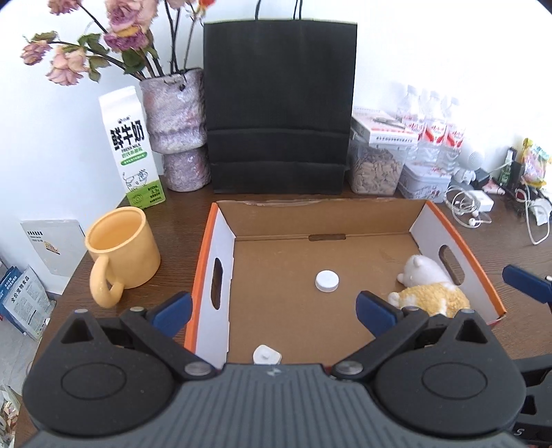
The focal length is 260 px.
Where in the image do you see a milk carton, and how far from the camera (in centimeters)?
(133,148), 38.7 centimeters

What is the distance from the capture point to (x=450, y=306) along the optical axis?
0.22 m

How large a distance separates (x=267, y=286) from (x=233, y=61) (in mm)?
353

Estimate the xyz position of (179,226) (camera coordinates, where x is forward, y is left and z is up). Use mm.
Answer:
(420, 162, 7)

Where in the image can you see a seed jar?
[376,171]

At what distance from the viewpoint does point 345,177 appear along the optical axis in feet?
1.73

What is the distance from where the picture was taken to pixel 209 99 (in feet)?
1.28

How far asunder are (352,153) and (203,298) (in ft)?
1.27

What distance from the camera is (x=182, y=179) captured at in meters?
0.49

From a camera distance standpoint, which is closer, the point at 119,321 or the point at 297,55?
the point at 119,321

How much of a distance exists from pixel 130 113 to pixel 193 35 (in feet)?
0.66

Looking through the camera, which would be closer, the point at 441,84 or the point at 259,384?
the point at 259,384

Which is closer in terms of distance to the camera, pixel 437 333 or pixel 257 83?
pixel 437 333

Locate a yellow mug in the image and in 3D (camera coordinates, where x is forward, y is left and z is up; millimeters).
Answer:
(121,252), at (274, 187, -26)

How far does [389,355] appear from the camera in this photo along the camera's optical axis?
6.3 centimetres

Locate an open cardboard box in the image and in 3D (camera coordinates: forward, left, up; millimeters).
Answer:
(419, 221), at (372, -235, 15)

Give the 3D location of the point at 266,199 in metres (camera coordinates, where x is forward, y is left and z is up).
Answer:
(0.486, 0.015, 0.059)

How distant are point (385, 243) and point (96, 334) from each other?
0.39 metres

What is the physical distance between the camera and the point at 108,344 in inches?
2.40

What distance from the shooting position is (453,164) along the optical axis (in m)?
0.52

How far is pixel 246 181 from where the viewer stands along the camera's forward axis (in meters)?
0.49

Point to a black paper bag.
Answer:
(279,107)

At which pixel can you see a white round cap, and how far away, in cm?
(327, 281), 31.6 cm
